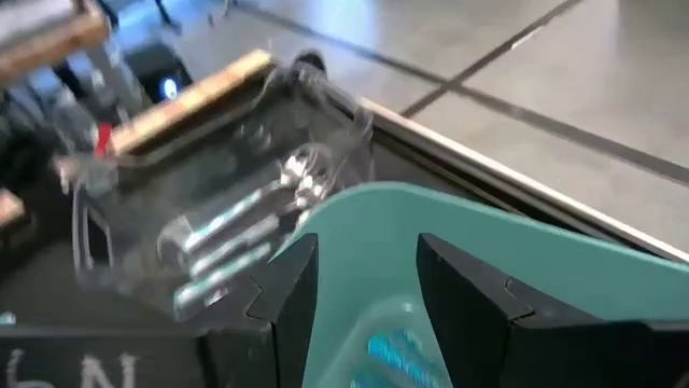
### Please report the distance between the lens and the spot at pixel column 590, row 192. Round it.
About 1.3 meters.

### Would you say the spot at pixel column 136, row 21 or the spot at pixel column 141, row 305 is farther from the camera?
I think the spot at pixel column 136, row 21.

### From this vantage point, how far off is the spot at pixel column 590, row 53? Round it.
The spot at pixel column 590, row 53 sits about 1.8 meters away.

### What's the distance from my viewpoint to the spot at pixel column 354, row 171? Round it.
The depth is 0.4 meters.

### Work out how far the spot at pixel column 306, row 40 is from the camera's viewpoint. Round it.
Roughly 2.6 meters from the viewpoint.

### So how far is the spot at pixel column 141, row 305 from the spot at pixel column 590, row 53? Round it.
About 2.2 meters.

